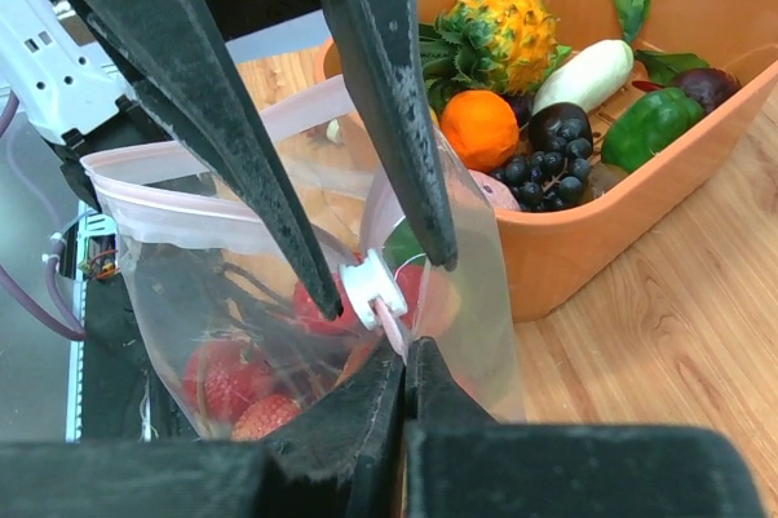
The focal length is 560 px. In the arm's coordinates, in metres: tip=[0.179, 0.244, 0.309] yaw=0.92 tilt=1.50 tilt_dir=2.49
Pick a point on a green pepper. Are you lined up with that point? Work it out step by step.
Green pepper: at (663, 115)
Going straight down, the gripper lands at: (409, 344)
Offset right in the image ≈ 0.202 m
Offset up in the image ≈ 0.321 m
Image right, in the arm's axes = (cos(yaw), sin(yaw)) = (cos(0.92), sin(0.92)) = (0.606, 0.796)
Image up, in the arm's axes = (-sin(yaw), cos(yaw)) = (-0.796, 0.606)
Move = offset right × image right + offset up × image up = 0.202 × (0.606, 0.796) + 0.321 × (-0.796, 0.606) = (-0.133, 0.355) m
Goal = tip + move = (0.179, 0.244) + (-0.133, 0.355) = (0.046, 0.599) m
Distance to move = √((-0.133)² + 0.355²) = 0.379 m
Lined up (within 0.02 m)? 0.379 ≥ 0.02, so no
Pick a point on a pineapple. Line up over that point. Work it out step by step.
Pineapple: at (491, 48)
Going straight down, the gripper lands at: (409, 344)
Offset right in the image ≈ 0.051 m
Offset up in the image ≈ 0.348 m
Image right, in the arm's axes = (cos(yaw), sin(yaw)) = (cos(0.92), sin(0.92)) = (0.606, 0.796)
Image up, in the arm's axes = (-sin(yaw), cos(yaw)) = (-0.796, 0.606)
Move = offset right × image right + offset up × image up = 0.051 × (0.606, 0.796) + 0.348 × (-0.796, 0.606) = (-0.246, 0.251) m
Goal = tip + move = (0.179, 0.244) + (-0.246, 0.251) = (-0.067, 0.495) m
Distance to move = √((-0.246)² + 0.251²) = 0.351 m
Already lined up (within 0.02 m)? 0.351 ≥ 0.02, so no
